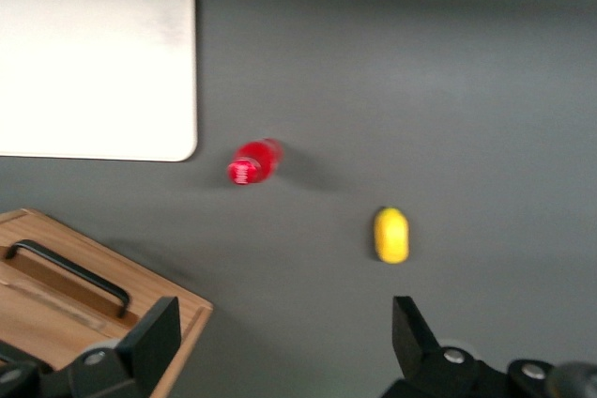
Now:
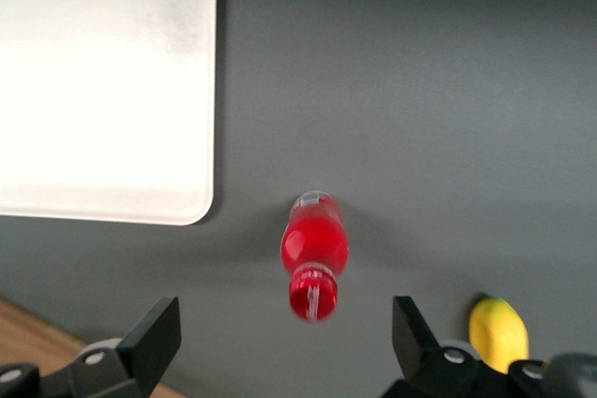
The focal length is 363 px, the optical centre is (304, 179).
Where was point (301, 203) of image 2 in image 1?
[252, 141]
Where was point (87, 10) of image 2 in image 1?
[108, 17]
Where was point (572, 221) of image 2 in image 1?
[442, 154]
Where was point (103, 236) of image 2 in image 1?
[122, 172]
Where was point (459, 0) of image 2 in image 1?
[356, 5]
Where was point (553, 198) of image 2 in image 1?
[428, 139]
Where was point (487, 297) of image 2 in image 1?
[386, 207]
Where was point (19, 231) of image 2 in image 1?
[64, 170]
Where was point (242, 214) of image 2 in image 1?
[216, 154]
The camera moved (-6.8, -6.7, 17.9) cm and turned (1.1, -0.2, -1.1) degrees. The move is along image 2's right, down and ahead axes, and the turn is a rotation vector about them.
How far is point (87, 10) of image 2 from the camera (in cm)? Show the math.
In image 1: (108, 17)
Lens distortion: small
With the camera's turn undone = (108, 17) rotated by (-1.1, 0.2, 1.1) degrees = (114, 22)
Shift in x = 114 - 87 = 27 px
Pixels from centre = 114 - 304 = -190 px
Depth = (focal length × move right - pixels from centre × move ahead) / shift = (363 × (-6.8) - (-190) × 17.9) / 27 = (-2468.4 - (-3401)) / 27 = 932.6 / 27 = 34.5 cm
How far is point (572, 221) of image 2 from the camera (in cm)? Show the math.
In image 1: (442, 154)
Lens distortion: small
With the camera's turn undone = (442, 154) rotated by (-1.1, 0.2, 1.1) degrees = (444, 164)
Shift in x = 444 - 572 = -128 px
Pixels from centre = 444 - 304 = 140 px
Depth = (focal length × move right - pixels from centre × move ahead) / shift = (363 × (-6.8) - 140 × 17.9) / (-128) = (-2468.4 - 2506) / (-128) = -4974.4 / (-128) = 38.9 cm
